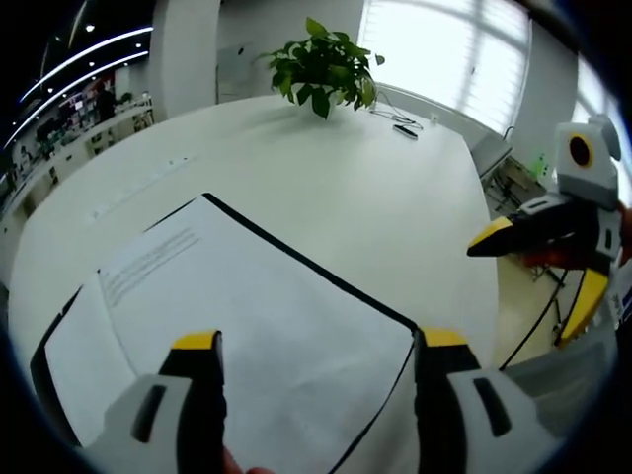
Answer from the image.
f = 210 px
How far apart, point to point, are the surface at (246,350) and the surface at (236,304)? It's about 4.1 cm.
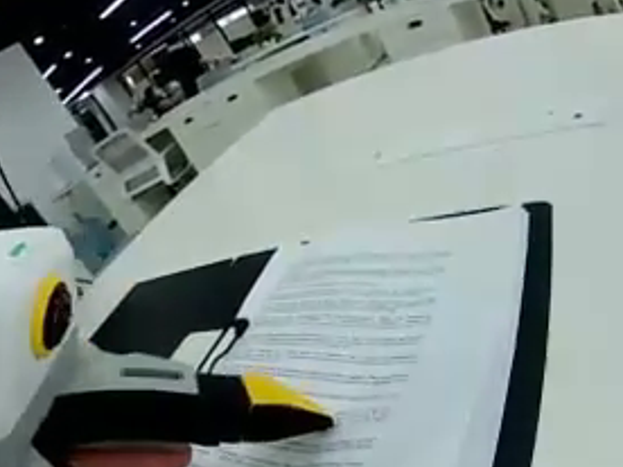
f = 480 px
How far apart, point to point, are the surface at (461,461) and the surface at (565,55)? It's about 66.4 cm.
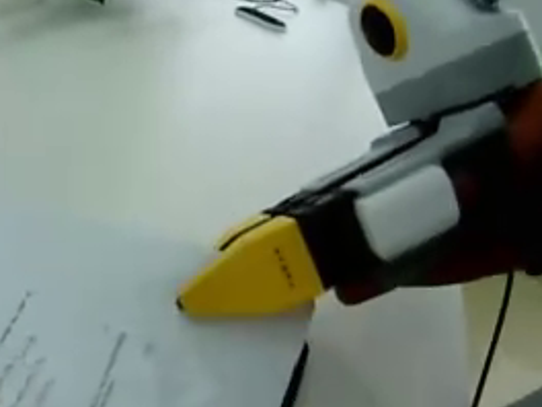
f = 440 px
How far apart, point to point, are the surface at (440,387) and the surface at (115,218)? It's about 21.8 cm.
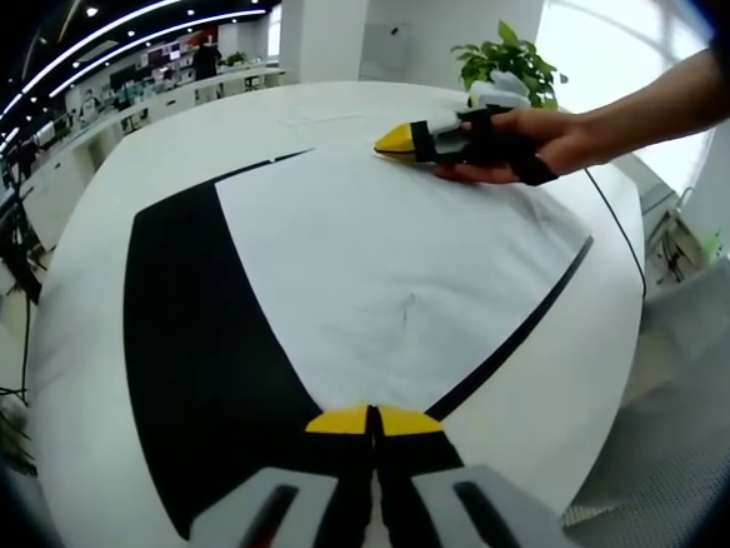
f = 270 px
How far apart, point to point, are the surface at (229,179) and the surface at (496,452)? It's about 34.4 cm.
